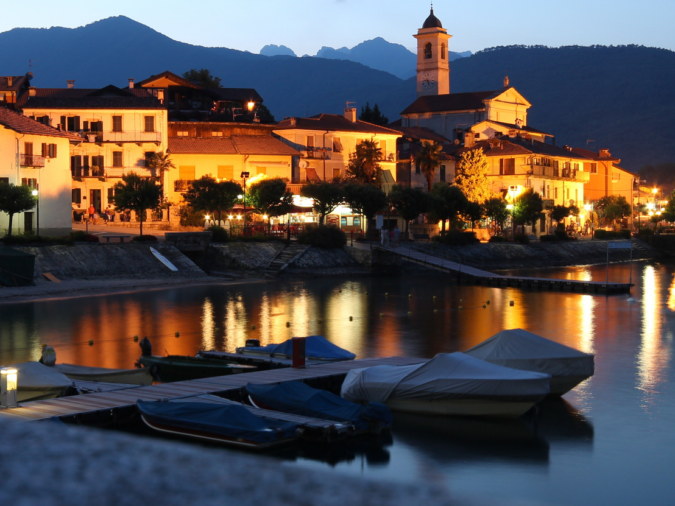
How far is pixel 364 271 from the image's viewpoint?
76.2m

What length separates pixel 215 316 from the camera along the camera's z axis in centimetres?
4613

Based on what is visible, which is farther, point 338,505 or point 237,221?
point 237,221

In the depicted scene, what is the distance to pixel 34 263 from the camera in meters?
55.3

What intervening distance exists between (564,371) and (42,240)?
43.0 m

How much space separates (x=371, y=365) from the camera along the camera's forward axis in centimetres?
2793

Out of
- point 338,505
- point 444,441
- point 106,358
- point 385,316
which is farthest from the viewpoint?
point 385,316

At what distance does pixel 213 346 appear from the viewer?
3583 cm

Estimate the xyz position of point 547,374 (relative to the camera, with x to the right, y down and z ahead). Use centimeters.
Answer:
(548, 319, 2509)

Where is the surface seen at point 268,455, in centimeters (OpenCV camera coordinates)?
(-145, 422, 1978)

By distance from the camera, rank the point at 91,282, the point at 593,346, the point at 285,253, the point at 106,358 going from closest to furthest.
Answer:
the point at 106,358 → the point at 593,346 → the point at 91,282 → the point at 285,253

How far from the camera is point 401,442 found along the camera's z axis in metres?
22.0

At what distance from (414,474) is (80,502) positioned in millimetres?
17820

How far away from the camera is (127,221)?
7766cm

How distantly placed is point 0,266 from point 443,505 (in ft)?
177

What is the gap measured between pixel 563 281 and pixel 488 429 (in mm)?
43645

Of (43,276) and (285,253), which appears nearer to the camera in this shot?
(43,276)

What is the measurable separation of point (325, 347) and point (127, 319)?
1640cm

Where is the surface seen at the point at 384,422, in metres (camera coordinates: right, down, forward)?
(1.09, 3.98, 22.29)

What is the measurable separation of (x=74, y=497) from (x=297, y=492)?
0.54 meters

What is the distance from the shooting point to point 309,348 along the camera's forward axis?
1173 inches

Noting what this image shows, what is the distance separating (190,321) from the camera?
43.6m
